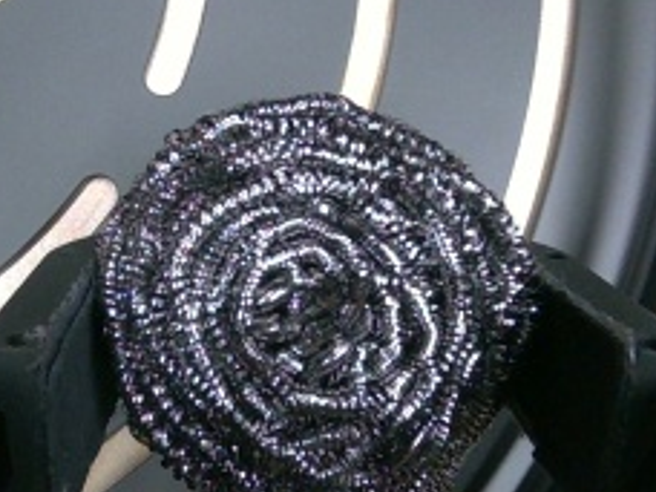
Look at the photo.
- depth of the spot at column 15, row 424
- approx. 0.065 m
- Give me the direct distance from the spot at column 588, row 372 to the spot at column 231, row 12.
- approx. 0.098 m
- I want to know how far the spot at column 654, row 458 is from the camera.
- approx. 0.076 m
